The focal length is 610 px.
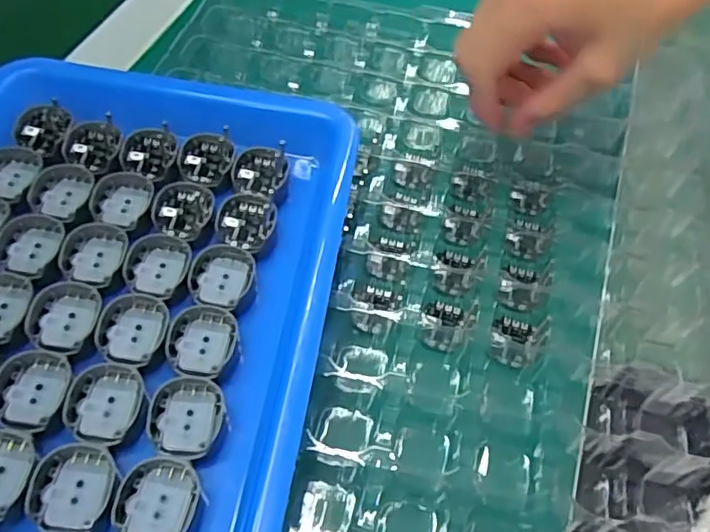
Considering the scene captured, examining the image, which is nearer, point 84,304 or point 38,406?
point 38,406

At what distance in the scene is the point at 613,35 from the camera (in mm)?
258

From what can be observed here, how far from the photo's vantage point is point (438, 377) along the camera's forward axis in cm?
26.8

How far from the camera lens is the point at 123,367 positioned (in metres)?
0.22

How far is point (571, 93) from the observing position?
277 millimetres

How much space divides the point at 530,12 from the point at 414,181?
0.342ft

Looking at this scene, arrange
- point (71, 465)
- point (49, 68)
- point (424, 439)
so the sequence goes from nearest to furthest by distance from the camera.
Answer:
point (71, 465) → point (424, 439) → point (49, 68)

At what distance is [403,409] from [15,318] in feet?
0.51

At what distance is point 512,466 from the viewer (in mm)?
244

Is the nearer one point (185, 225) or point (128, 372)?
point (128, 372)

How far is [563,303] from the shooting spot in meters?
0.29

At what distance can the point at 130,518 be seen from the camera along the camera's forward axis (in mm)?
192

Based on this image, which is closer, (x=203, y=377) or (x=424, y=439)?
(x=203, y=377)

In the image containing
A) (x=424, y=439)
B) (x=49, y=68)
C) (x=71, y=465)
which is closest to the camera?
(x=71, y=465)

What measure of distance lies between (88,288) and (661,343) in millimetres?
248

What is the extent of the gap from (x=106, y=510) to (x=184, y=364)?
5.4cm

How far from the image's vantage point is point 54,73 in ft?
0.95

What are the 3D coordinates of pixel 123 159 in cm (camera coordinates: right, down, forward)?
(-10.5, -4.8, 27.6)

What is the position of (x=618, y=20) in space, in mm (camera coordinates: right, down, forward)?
(110, -102, 254)

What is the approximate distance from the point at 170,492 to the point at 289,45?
0.28m

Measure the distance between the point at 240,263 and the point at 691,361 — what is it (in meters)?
0.20

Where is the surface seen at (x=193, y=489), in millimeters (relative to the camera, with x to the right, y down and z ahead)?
(-53, 73, 199)

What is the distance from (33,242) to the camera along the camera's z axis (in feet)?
0.82
